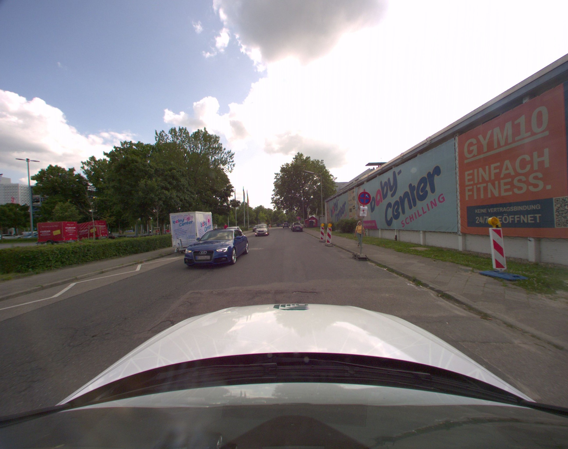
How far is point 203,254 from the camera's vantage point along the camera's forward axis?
316 inches

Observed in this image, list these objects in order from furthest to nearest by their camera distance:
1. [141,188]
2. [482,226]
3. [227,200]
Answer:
[227,200] > [141,188] > [482,226]

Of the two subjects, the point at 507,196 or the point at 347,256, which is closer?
the point at 347,256

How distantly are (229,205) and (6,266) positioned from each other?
4164cm

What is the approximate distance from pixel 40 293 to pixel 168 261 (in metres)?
4.51

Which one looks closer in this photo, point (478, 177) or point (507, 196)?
point (507, 196)

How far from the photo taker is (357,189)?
3151 cm

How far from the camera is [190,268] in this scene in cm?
774

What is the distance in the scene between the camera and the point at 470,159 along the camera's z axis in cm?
1236

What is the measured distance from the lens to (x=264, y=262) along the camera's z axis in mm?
8508

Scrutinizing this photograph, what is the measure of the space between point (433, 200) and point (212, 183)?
37887 mm

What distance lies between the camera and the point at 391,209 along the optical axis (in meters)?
21.5

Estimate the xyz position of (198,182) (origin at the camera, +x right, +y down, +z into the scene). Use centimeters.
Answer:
(-1494, -669, 3556)

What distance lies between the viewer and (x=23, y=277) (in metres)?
7.49

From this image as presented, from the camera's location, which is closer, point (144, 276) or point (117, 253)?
point (144, 276)

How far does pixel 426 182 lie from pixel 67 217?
155 ft

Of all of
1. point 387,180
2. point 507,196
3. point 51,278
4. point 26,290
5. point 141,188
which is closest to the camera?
point 26,290

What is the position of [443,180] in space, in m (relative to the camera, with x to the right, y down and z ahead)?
(10.62, -2.86, 14.48)

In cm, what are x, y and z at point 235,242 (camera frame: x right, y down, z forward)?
(-222, 80, 897)

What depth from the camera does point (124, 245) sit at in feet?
40.3

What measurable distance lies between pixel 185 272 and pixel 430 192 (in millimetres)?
16956

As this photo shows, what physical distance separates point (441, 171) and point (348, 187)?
19821mm

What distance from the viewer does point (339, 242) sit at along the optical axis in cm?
1534
